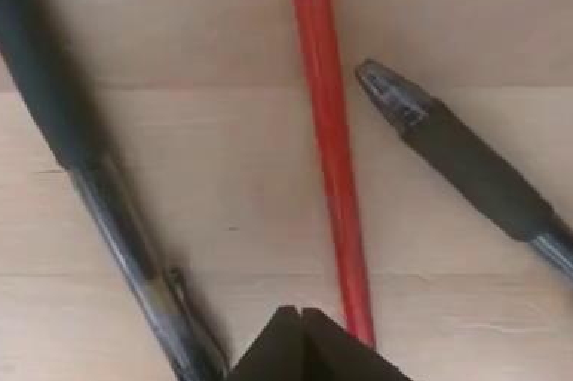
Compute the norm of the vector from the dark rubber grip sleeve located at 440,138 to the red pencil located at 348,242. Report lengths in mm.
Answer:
Around 31 millimeters
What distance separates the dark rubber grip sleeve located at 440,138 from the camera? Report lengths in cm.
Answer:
Around 10.0 centimeters
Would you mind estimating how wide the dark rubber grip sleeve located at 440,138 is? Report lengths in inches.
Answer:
Around 0.4 inches
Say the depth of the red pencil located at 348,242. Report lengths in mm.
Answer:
Around 116 millimeters
